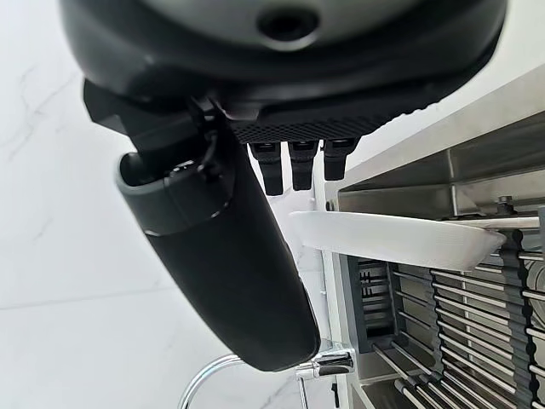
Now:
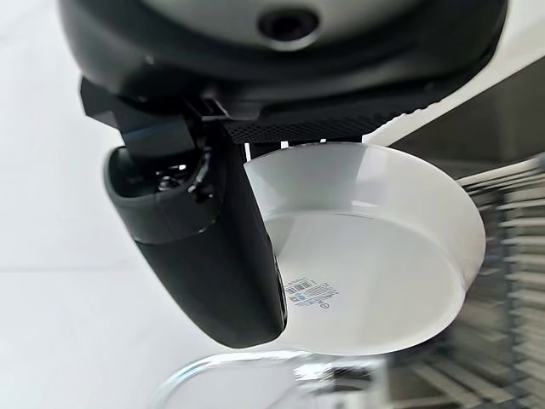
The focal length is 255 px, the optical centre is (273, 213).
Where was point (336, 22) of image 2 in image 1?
on the gripper
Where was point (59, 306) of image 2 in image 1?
[84, 340]
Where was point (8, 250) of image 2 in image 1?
[36, 298]
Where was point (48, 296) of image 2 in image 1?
[74, 333]
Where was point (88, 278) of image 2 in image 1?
[107, 314]
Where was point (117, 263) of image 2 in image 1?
[129, 299]
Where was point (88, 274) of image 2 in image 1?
[106, 311]
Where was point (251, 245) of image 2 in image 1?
on the gripper
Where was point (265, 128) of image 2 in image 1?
on the gripper
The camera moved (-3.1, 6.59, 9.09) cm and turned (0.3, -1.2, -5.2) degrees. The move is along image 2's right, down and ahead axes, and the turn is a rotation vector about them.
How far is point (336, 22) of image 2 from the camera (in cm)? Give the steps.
Match in image 1: it moves with the camera, so can't triangulate
Depth ≈ 3.8 cm
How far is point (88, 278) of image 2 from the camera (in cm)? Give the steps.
Match in image 1: (107, 314)
Lens distortion: small
Without the rotation = (107, 314) rotated by (-0.3, 1.2, 5.2) degrees = (106, 299)
Parallax in y = 299 − 278 = 21 px
Pixels from centre = 299 − 213 = 86 px
Depth = (focal length × move down − pixels from centre × move ahead) ÷ parallax = (255 × 6.59 − 86 × 9.09) ÷ 21 = (1680.45 − 781.74) ÷ 21 = 898.71 ÷ 21 = 42.8 cm
